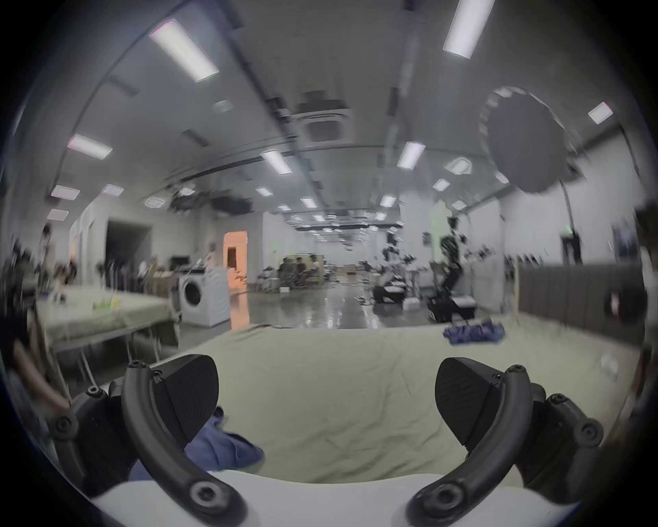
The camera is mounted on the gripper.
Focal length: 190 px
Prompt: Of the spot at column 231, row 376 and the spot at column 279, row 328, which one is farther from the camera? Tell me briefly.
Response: Farther: the spot at column 279, row 328

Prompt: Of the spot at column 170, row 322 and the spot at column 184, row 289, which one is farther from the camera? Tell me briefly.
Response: Farther: the spot at column 184, row 289

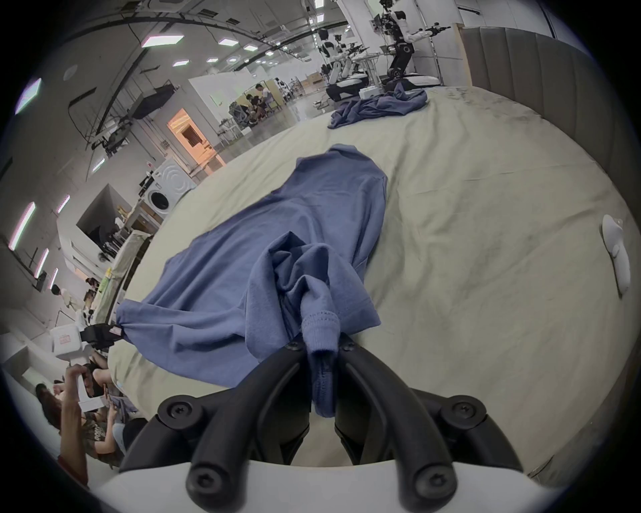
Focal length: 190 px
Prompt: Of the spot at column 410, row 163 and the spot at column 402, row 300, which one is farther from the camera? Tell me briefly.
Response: Farther: the spot at column 410, row 163

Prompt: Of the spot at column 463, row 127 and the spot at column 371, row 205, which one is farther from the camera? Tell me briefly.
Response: Farther: the spot at column 463, row 127

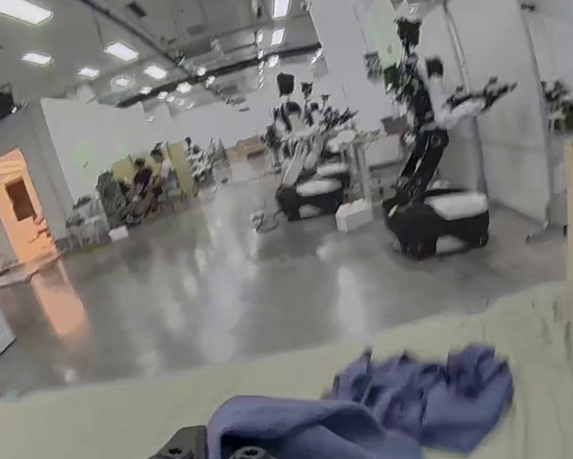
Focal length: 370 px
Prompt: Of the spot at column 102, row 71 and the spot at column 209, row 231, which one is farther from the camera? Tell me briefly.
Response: Farther: the spot at column 102, row 71

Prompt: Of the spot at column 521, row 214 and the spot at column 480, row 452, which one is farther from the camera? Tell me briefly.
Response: Farther: the spot at column 521, row 214

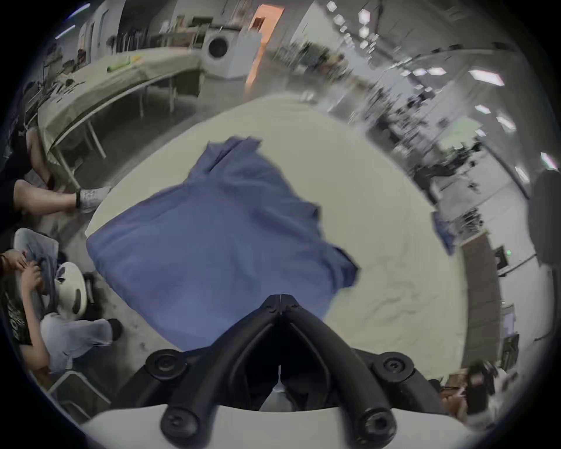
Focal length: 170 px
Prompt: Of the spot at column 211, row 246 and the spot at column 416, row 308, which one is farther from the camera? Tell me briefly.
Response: Farther: the spot at column 416, row 308

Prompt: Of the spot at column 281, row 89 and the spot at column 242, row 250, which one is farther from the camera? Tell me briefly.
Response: Farther: the spot at column 281, row 89

